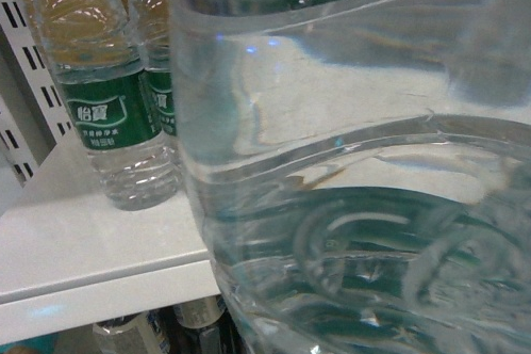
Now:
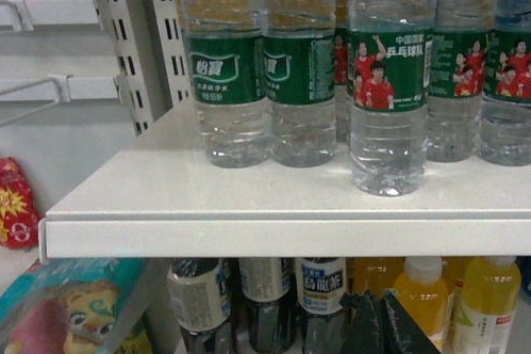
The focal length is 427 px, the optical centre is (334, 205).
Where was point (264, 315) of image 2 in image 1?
[205, 339]
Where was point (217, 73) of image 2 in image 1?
[103, 117]
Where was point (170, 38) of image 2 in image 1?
[35, 68]
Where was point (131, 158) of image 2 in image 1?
[22, 217]
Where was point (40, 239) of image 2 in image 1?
out of view
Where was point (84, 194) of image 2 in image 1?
out of view
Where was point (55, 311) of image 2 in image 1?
out of view
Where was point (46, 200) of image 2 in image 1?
out of view
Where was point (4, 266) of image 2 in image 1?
out of view
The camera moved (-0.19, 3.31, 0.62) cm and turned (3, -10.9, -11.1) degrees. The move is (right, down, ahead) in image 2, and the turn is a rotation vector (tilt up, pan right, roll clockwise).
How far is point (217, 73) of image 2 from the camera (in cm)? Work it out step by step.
Match in image 1: (103, 117)
Lens distortion: small
With the camera's turn undone = (103, 117) rotated by (-3, 10.9, 11.1) degrees = (217, 114)
Shift in y = 114 - 73 = 41 px
Pixels from centre = 114 - 205 = -91 px
Depth = (focal length * move down - pixels from centre * move ahead) / shift = (427 * 3.31 - (-91) * 0.62) / 41 = (1413.37 - (-56.42)) / 41 = 1469.79 / 41 = 35.8 cm
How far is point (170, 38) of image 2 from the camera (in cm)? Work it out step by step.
Match in image 1: (35, 68)
Lens distortion: small
With the camera's turn undone = (35, 68) rotated by (-3, 10.9, 11.1) degrees = (171, 63)
Shift in y = 63 - 38 = 25 px
Pixels from centre = 63 - 205 = -142 px
Depth = (focal length * move down - pixels from centre * move ahead) / shift = (427 * 3.31 - (-142) * 0.62) / 25 = (1413.37 - (-88.04)) / 25 = 1501.41 / 25 = 60.1 cm
